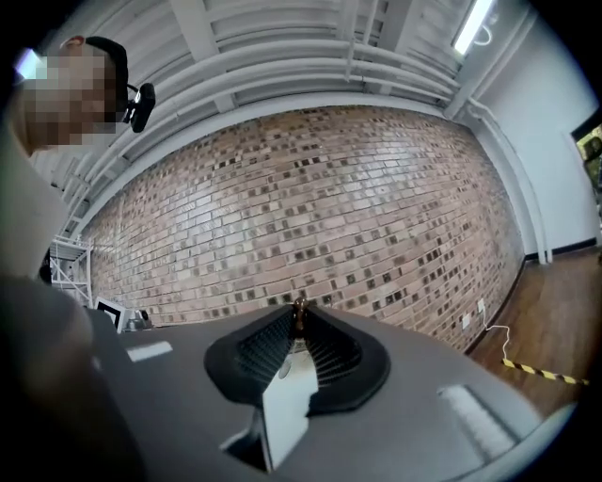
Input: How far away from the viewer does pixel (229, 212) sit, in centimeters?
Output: 75.3 cm.
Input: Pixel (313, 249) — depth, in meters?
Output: 0.712 m.
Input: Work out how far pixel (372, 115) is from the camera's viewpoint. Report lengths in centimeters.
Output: 95.1 cm.
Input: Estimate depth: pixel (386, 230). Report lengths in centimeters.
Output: 73.2 cm.
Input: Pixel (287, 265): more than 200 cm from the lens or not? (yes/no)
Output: No.
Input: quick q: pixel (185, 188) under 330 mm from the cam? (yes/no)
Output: No.
